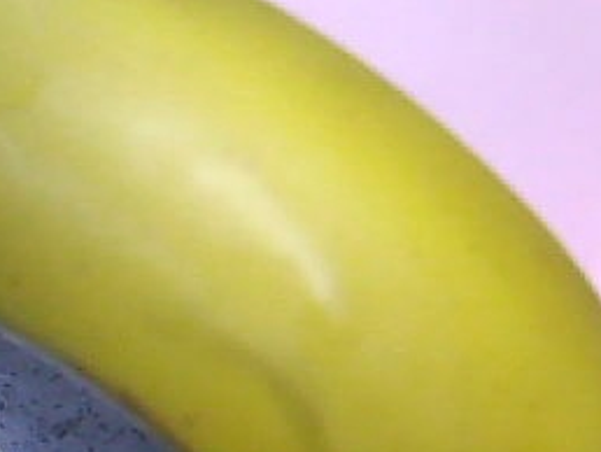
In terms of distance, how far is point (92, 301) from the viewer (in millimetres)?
93

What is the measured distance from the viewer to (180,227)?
0.294ft

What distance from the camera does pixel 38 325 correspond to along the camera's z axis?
3.77 inches

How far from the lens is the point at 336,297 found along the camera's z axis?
8.8 centimetres

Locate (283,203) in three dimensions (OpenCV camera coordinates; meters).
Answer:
(-0.001, -0.002, 0.089)

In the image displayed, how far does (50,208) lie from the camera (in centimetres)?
9.2

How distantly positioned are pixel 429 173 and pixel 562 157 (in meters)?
0.23

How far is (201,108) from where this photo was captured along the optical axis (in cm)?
9.1

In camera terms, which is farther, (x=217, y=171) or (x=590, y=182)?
(x=590, y=182)

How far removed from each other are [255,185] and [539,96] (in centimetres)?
24.3

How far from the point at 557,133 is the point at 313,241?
243mm

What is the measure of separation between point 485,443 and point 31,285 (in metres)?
0.04

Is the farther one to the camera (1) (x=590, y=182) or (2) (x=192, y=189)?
(1) (x=590, y=182)

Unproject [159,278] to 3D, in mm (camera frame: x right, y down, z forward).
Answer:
(-11, 4, 90)

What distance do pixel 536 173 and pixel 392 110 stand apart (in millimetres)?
228

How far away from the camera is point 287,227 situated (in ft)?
0.29

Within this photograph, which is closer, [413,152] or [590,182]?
[413,152]

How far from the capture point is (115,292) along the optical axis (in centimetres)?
9.2

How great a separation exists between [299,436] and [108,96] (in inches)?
1.18

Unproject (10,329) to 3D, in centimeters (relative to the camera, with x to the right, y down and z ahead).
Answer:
(-2.4, 0.9, 10.0)

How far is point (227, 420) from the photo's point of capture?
0.300ft
